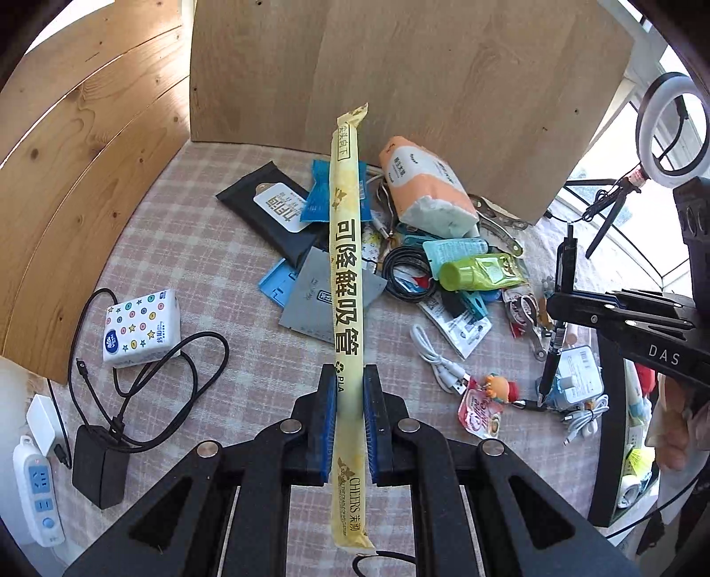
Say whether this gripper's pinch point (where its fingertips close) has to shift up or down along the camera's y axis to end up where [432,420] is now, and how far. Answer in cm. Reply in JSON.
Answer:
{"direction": "down", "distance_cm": 6.8}

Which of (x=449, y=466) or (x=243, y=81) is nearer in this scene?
(x=449, y=466)

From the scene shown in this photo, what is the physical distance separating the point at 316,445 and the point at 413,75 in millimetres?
338

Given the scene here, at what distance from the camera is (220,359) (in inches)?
7.75

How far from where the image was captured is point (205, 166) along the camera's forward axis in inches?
10.86

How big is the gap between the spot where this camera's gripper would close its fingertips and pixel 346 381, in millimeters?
23

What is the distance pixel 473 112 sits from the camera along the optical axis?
243mm

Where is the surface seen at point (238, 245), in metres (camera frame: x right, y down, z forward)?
(-0.107, -0.053, 0.241)

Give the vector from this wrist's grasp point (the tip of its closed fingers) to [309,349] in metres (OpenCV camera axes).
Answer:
(-0.033, 0.004, 0.086)

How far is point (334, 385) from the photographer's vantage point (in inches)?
4.00

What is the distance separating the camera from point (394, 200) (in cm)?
25.0

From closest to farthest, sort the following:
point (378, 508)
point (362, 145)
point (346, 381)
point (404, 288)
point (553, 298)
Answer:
point (346, 381) < point (553, 298) < point (378, 508) < point (404, 288) < point (362, 145)

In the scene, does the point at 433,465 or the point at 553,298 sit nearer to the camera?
the point at 433,465

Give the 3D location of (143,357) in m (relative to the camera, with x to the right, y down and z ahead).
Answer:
(-0.162, 0.044, 0.164)

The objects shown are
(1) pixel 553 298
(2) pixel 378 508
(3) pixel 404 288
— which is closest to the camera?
(1) pixel 553 298

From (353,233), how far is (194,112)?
33.8 cm

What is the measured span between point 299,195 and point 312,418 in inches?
9.35

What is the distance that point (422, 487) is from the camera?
51mm

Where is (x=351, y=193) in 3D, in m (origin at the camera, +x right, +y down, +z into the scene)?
(0.000, -0.053, 0.126)

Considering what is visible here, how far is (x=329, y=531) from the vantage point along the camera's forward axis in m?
0.156

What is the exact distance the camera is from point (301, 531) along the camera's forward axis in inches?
6.01

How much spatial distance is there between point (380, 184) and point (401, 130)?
0.082 metres

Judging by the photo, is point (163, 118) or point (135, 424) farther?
point (163, 118)

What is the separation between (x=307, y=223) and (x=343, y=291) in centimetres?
15.3

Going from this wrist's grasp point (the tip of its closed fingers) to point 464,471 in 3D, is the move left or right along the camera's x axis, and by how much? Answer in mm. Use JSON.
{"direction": "right", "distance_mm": 32}

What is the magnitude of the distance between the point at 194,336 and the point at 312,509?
16.4 cm

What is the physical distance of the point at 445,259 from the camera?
24.2 cm
